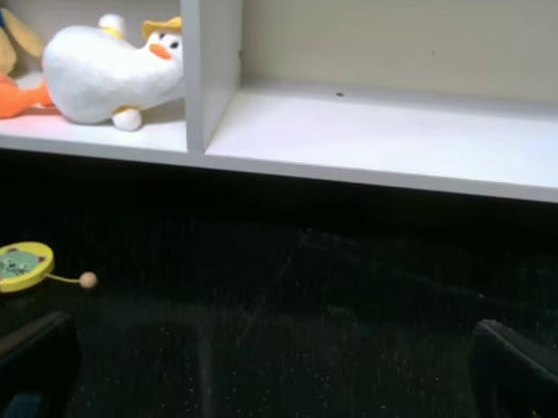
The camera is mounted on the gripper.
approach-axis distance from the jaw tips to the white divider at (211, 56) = 24.8 cm.
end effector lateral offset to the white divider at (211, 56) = Left by 5.2 cm.
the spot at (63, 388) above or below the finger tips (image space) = Below.
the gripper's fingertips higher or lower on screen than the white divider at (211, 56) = Lower.
